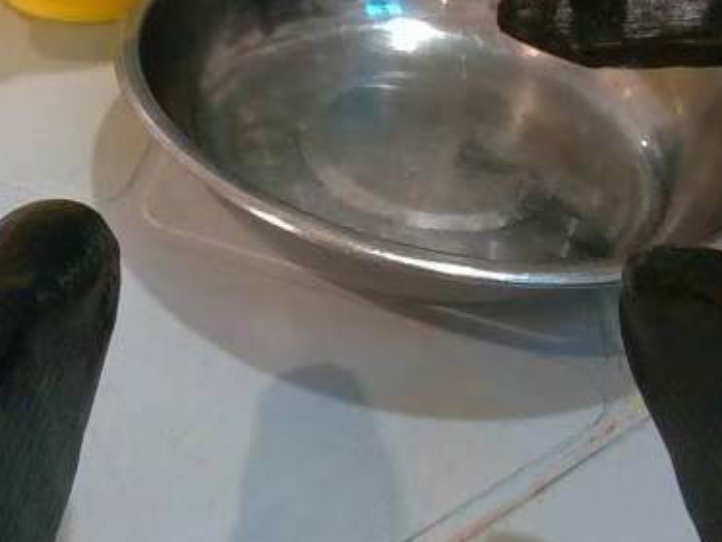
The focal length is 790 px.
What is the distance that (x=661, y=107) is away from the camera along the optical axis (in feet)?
0.696

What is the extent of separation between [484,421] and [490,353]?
0.016 m

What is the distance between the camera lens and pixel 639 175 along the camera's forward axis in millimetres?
205

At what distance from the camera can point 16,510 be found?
6.9 cm

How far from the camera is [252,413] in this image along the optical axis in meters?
0.145

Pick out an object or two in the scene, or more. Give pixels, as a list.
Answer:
- plate (275, 190)

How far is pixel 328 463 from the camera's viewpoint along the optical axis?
0.140m

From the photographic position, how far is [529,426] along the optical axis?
0.150 metres

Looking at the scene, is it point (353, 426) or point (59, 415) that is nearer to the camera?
point (59, 415)

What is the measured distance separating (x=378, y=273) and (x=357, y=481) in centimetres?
3.8

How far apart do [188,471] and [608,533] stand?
7.0cm

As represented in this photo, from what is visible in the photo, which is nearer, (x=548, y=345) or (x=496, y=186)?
(x=548, y=345)

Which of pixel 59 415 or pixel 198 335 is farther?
pixel 198 335

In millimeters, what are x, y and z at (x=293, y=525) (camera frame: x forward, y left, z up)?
(131, 11, -41)

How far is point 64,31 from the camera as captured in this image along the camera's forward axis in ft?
0.763

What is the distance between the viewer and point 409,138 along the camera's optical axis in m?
0.211

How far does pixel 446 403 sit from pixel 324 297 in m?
0.034

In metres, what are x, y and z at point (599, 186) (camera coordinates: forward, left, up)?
(0.204, -0.061, 0.022)
